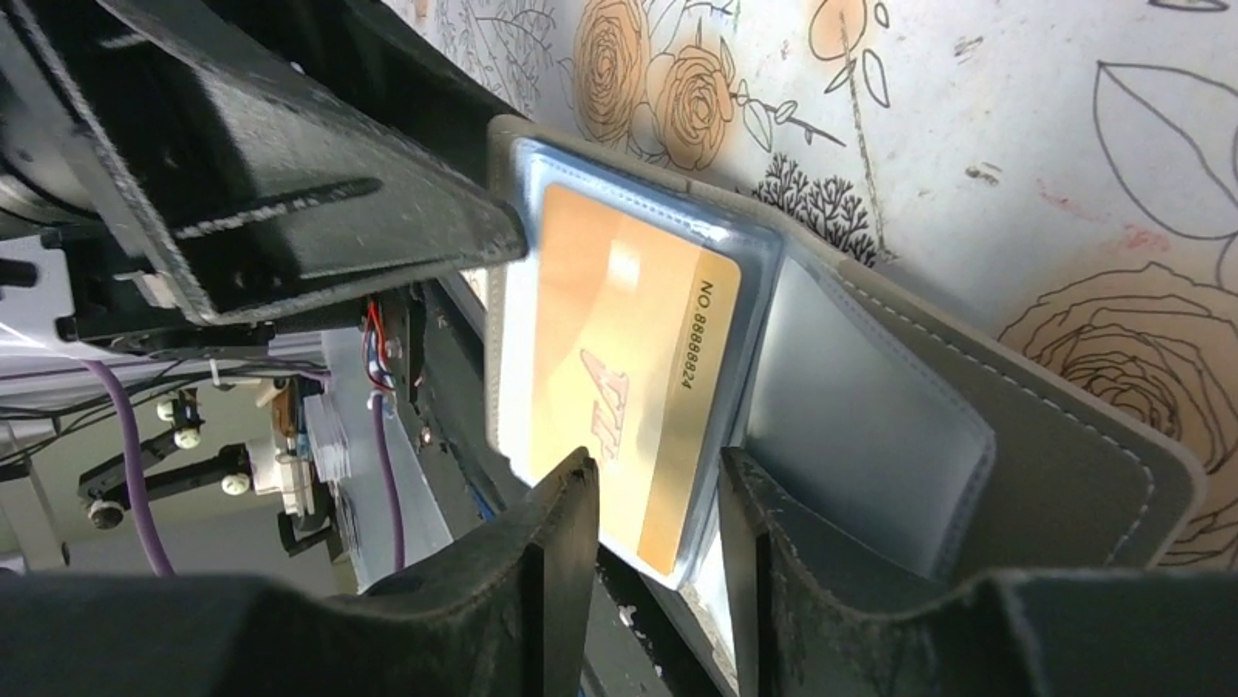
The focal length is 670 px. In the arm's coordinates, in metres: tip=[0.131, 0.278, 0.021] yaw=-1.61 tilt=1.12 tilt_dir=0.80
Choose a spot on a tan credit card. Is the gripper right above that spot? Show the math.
Tan credit card: pixel (634, 286)
Going straight down, the gripper lands at: (670, 457)
Offset right in the image ≈ -0.004 m
Offset up in the image ≈ 0.038 m
Image right, in the arm's axes = (cos(yaw), sin(yaw)) = (cos(-1.61), sin(-1.61)) = (-0.039, -0.999)
Image up, in the arm's axes = (-sin(yaw), cos(yaw)) = (0.999, -0.039)
Move = offset right × image right + offset up × image up = -0.004 × (-0.039, -0.999) + 0.038 × (0.999, -0.039) = (0.038, 0.003) m
Goal = tip + move = (0.131, 0.278) + (0.038, 0.003) = (0.169, 0.281) m
Length of the move = √(0.038² + 0.003²) = 0.038 m
Lined up (within 0.02 m)? 0.038 ≥ 0.02, so no
